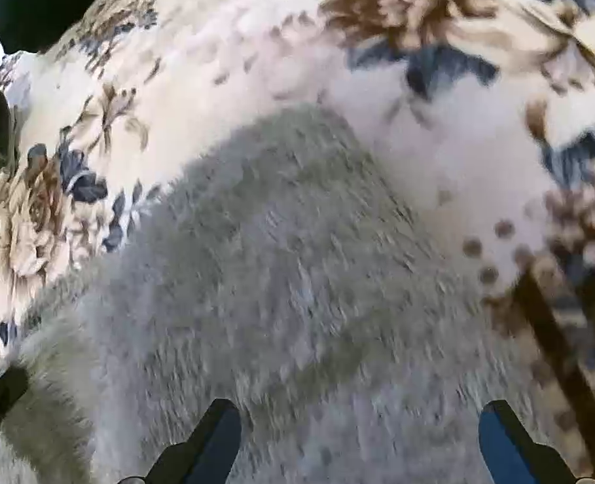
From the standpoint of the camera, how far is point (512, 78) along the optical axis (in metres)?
0.244

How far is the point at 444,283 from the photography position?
6.99 inches

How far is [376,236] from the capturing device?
0.626 ft

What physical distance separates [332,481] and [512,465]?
0.353 ft

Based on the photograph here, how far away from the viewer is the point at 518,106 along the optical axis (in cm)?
23.7

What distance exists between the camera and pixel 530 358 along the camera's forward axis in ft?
0.626

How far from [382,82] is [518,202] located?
13.5 centimetres

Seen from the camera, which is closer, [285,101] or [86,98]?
[285,101]

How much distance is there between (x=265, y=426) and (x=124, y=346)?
10.2 centimetres

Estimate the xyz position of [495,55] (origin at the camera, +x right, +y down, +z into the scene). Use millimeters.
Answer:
(142, -148, 254)

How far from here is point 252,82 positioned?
1.086 ft

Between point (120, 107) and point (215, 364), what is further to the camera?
point (120, 107)

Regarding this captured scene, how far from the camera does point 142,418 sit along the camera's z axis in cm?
20.4

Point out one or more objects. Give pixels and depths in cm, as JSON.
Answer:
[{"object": "grey pants", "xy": [295, 313], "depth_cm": 18.7}]

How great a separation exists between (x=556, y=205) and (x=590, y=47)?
0.502ft

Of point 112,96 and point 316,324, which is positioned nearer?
point 316,324

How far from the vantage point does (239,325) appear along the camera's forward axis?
0.194m

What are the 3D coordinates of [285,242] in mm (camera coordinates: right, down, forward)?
(-6, 0, 199)
